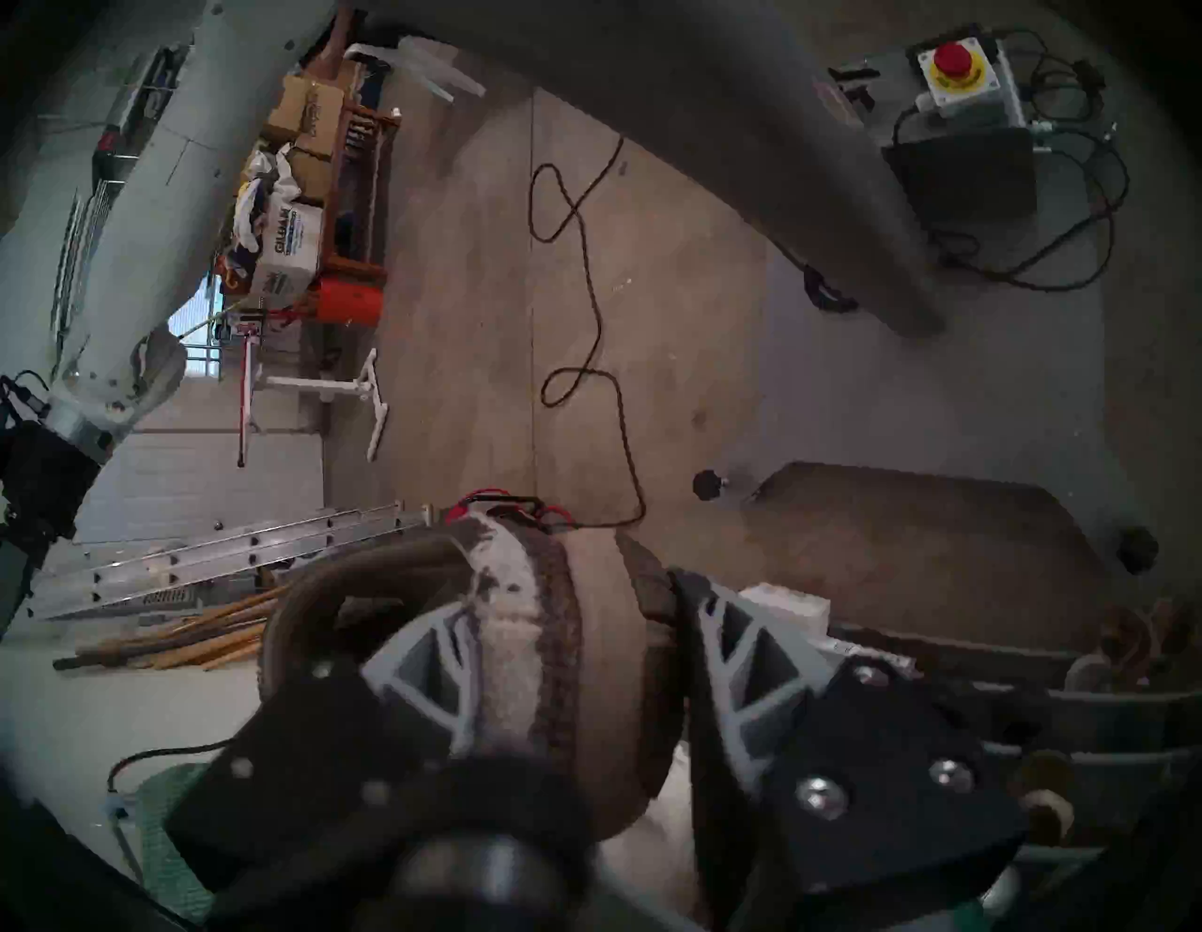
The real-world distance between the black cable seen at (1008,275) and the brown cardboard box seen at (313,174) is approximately three thousand one hundred thirty-nine millimetres.
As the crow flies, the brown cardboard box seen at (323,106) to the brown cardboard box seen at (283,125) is two hundred ninety-seven millimetres.
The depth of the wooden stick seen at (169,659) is one thousand one hundred fifty-four millimetres.
